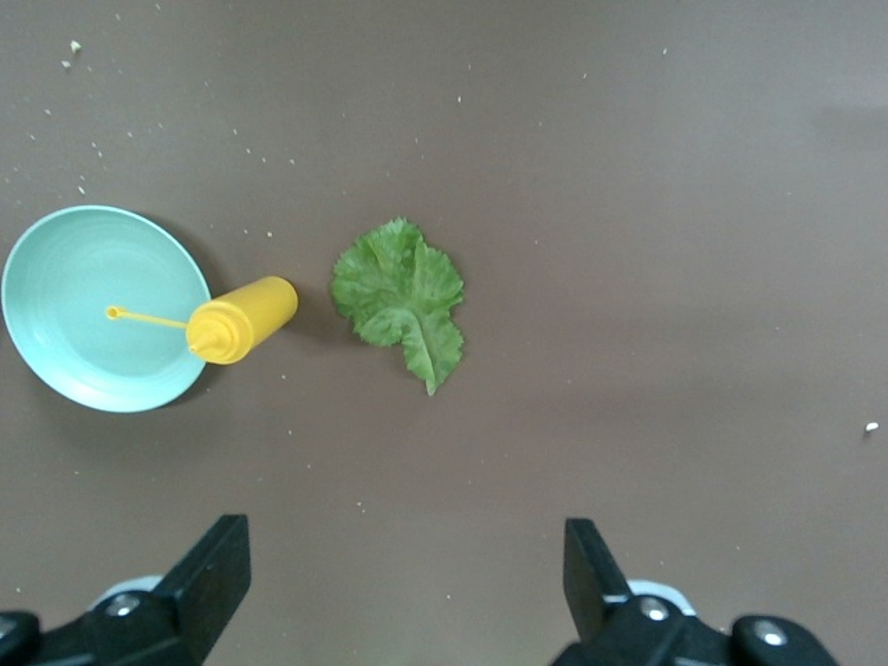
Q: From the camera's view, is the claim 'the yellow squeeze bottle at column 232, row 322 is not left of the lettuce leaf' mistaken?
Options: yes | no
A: yes
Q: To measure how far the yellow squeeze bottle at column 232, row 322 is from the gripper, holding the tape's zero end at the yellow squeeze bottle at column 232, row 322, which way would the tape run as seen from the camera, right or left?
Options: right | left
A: right
